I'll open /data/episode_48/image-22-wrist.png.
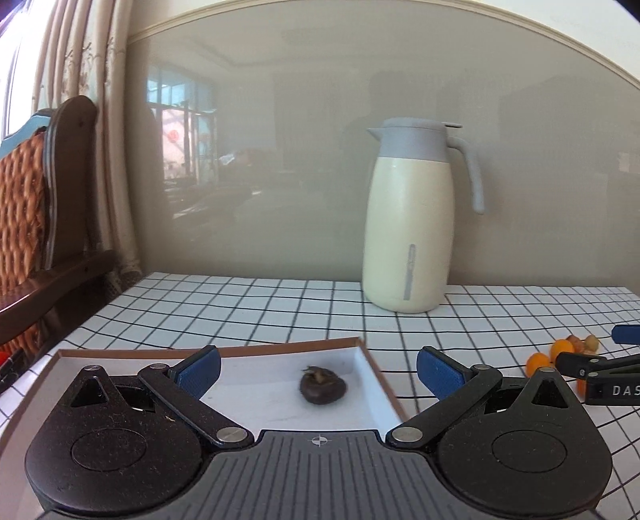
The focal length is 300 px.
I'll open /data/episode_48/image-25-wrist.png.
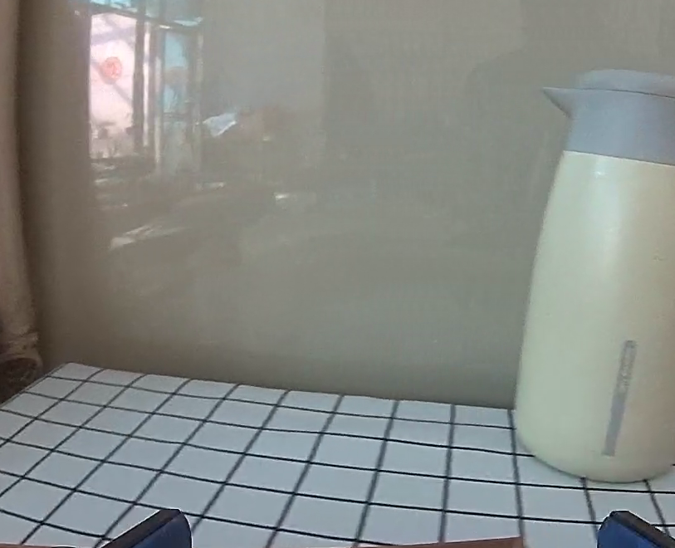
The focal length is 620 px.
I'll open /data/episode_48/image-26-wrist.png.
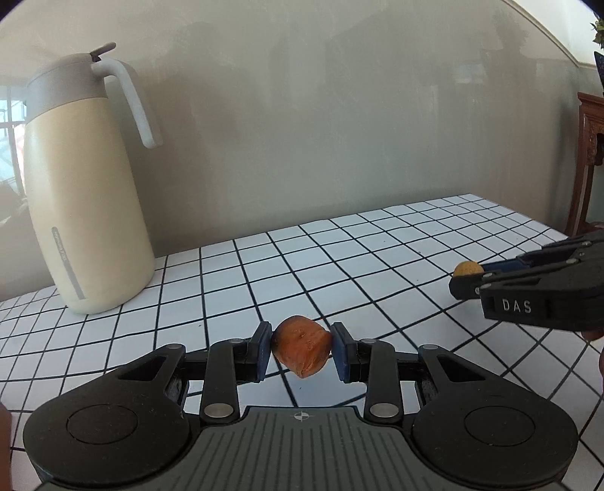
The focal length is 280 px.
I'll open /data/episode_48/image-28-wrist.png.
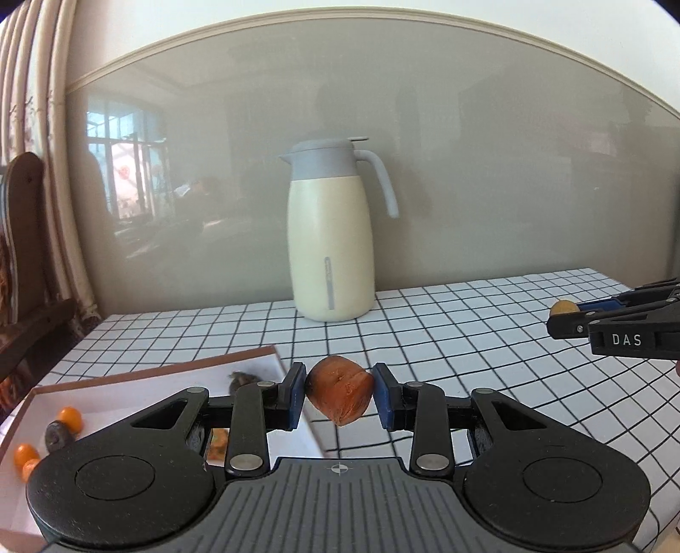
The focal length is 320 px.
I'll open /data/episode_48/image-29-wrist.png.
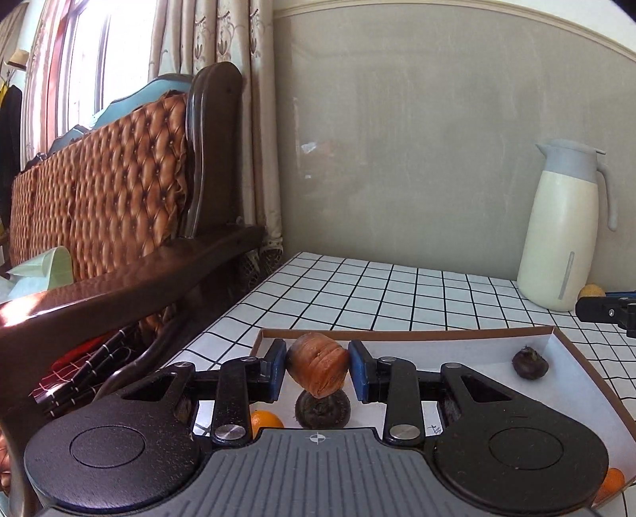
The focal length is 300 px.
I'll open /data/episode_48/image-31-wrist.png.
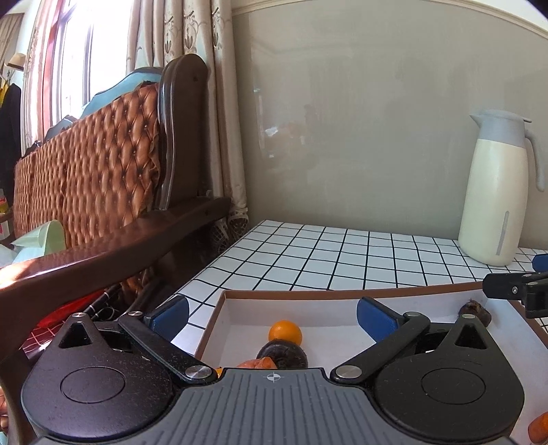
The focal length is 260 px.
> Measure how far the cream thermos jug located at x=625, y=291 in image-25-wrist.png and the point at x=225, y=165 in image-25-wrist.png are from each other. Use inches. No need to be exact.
14 inches
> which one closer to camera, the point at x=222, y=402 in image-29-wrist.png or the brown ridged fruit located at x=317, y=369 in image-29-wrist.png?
the point at x=222, y=402 in image-29-wrist.png
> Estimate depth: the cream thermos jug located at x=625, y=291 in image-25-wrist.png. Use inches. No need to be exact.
14 inches
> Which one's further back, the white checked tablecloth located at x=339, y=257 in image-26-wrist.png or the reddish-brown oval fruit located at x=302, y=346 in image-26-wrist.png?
the white checked tablecloth
